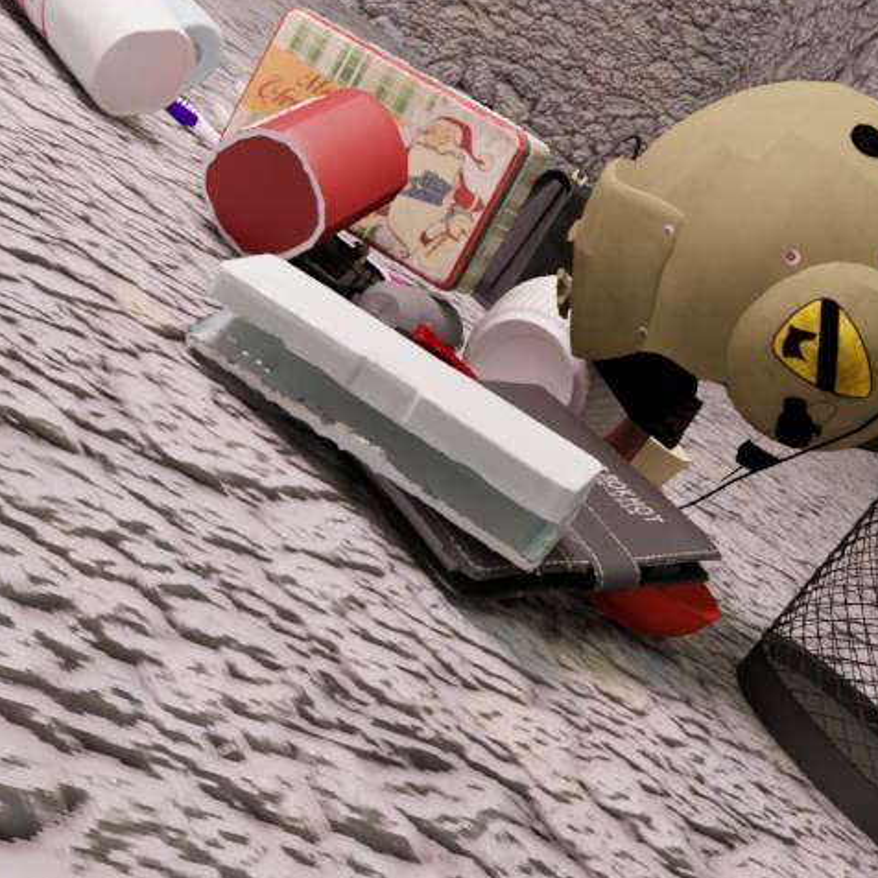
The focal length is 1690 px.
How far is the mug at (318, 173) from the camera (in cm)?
102.6
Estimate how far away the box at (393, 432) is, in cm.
78.9
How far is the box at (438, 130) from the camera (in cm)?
109.3
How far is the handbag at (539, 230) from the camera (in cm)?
153.8
